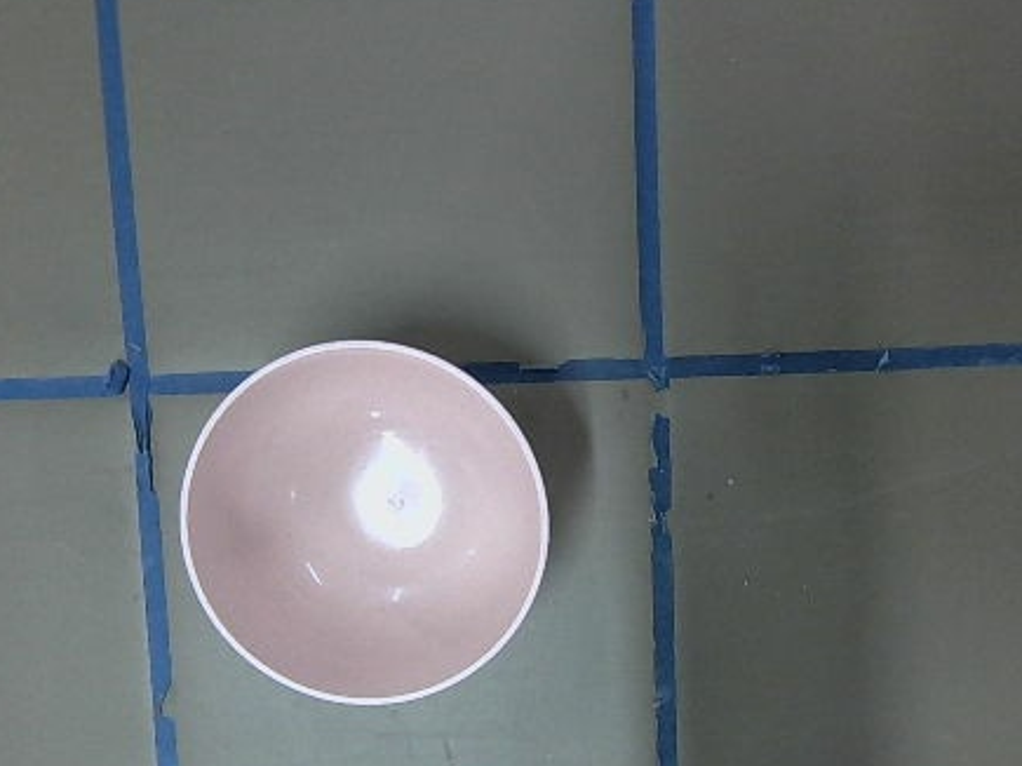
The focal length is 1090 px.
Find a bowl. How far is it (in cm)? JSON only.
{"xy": [362, 489], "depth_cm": 50.1}
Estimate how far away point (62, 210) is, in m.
0.49
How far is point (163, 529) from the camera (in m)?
0.51
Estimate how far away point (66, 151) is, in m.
0.49
